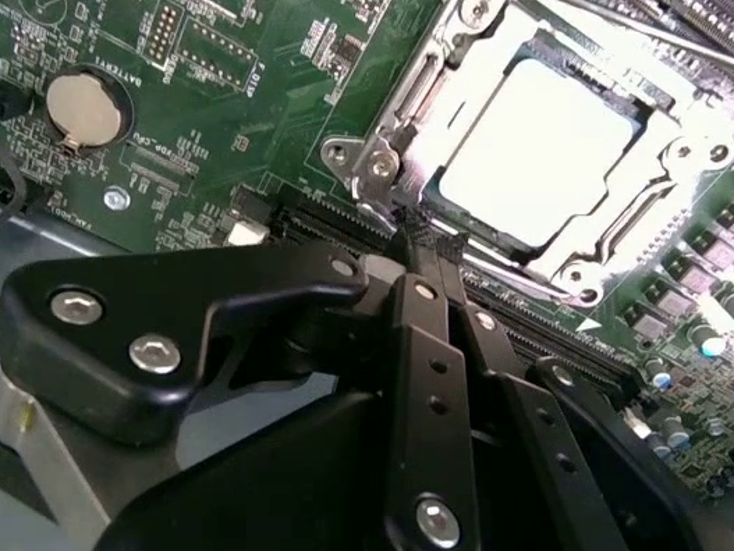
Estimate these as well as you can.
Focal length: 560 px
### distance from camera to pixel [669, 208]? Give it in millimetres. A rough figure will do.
About 162 mm.

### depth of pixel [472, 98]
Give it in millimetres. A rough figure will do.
Looks like 145 mm.

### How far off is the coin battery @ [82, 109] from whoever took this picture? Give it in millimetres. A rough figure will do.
Its depth is about 152 mm.

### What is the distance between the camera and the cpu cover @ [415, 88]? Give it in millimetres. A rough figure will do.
Estimated at 145 mm.

